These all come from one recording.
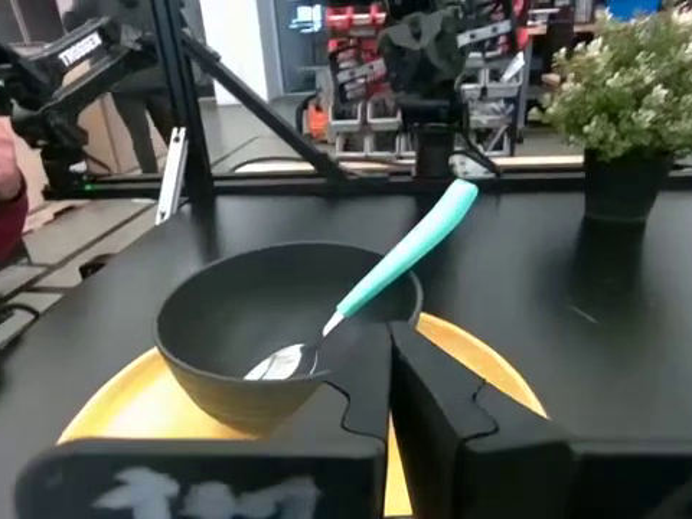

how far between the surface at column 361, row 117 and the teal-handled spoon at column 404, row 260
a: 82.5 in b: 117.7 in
a
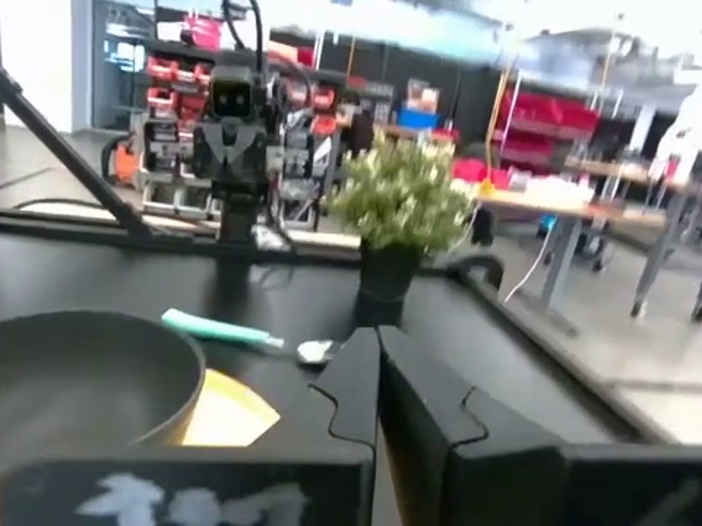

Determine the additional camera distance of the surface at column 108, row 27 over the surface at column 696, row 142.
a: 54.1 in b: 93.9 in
a
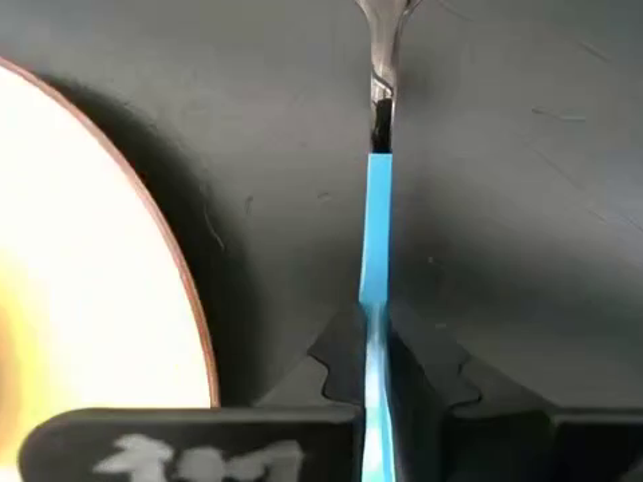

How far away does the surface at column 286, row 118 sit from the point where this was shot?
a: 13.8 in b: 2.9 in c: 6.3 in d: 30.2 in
c
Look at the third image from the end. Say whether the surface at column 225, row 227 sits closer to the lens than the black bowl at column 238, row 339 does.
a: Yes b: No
b
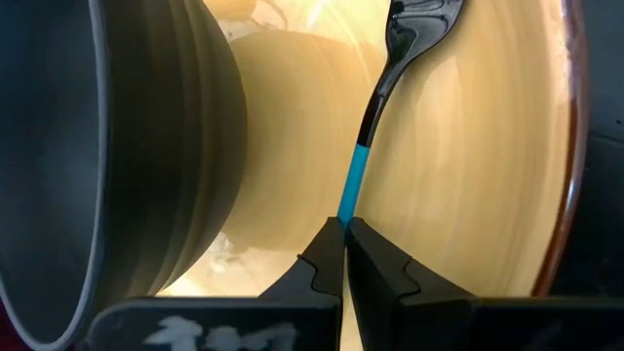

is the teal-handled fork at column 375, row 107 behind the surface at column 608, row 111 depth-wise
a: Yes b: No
a
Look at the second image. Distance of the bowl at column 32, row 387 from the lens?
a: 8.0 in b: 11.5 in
b
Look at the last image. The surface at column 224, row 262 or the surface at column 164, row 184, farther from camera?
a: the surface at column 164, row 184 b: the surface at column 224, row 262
b
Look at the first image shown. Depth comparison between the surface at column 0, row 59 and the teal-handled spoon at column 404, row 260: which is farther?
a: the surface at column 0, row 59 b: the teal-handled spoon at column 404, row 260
a
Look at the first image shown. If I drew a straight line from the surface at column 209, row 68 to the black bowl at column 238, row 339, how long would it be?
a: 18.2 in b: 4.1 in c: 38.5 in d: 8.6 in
a
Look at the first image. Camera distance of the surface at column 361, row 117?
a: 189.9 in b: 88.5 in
b
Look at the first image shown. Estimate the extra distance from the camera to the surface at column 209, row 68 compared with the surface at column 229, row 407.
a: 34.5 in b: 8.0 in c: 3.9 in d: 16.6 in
d
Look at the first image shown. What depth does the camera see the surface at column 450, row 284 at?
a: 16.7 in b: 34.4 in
a
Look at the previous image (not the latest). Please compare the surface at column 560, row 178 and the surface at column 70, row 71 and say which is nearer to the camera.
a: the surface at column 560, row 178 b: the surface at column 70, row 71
a
